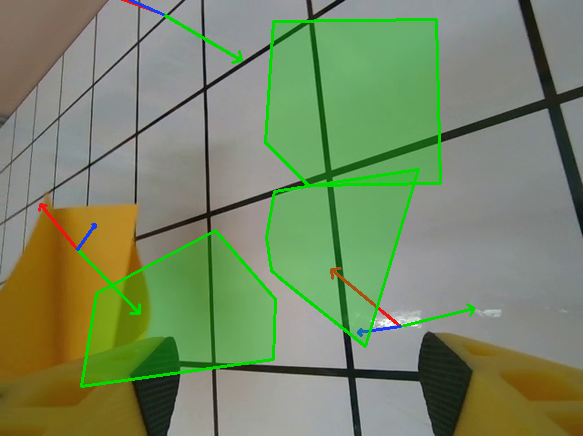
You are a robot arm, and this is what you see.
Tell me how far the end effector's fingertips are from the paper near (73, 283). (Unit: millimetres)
136
